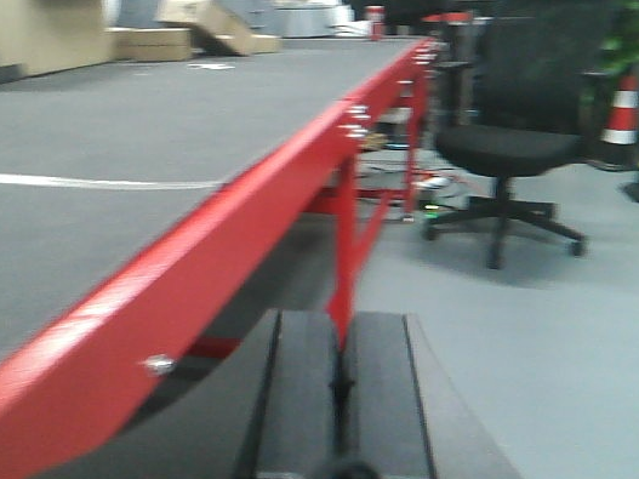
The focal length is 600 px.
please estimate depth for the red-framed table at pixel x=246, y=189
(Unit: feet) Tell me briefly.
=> 2.3 feet, roughly.
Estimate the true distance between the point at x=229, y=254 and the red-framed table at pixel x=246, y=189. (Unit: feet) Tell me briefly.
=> They're about 0.3 feet apart.
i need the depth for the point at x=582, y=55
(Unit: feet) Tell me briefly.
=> Around 7.9 feet.
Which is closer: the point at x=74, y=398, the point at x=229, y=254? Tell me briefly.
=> It looks like the point at x=74, y=398 is nearer.
